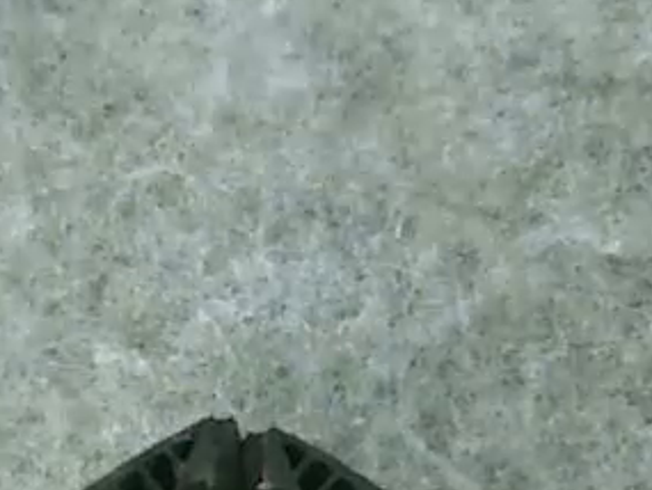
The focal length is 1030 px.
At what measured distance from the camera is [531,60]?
5.68 inches

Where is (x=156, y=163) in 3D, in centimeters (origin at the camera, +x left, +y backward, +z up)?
(2.3, -14.2, 1.1)

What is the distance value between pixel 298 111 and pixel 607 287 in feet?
0.159

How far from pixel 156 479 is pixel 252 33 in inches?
2.50

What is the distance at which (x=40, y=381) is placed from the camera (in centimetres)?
13.8

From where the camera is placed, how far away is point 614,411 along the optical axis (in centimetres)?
13.7

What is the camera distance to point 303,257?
0.460ft

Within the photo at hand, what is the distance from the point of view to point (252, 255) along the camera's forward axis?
140mm

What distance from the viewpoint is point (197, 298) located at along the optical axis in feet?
0.457

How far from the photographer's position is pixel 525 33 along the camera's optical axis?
0.475 feet

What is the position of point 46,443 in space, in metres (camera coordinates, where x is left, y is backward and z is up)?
(0.037, -0.136, -0.026)

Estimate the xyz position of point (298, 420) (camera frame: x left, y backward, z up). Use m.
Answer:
(0.004, -0.137, -0.023)

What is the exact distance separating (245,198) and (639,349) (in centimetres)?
5.7

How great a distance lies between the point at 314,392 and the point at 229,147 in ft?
0.116

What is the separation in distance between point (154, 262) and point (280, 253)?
1.7cm

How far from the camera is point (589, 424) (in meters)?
0.137

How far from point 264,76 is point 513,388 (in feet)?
0.179

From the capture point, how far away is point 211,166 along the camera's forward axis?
0.142 m
